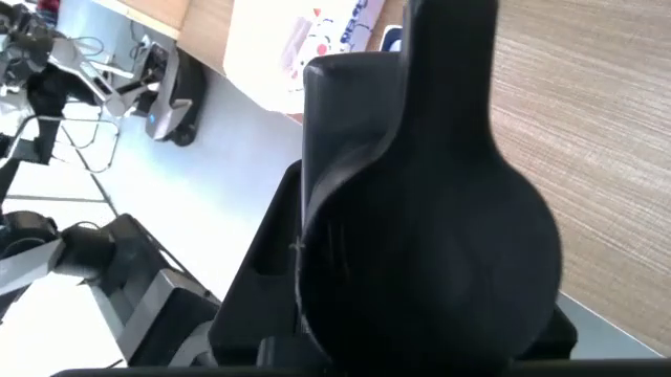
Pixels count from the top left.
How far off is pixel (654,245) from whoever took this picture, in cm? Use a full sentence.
Measured from the camera, pixel (654,245) is 28.0 cm away.

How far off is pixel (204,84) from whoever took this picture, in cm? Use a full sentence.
Measured from the camera, pixel (204,84) is 173.4 cm away.

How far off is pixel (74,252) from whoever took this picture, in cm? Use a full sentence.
Measured from the camera, pixel (74,252) is 46.3 cm away.

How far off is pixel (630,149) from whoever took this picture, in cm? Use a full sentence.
Measured from the camera, pixel (630,149) is 29.6 cm away.

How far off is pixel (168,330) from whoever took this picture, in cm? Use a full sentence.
Measured from the camera, pixel (168,330) is 45.8 cm away.

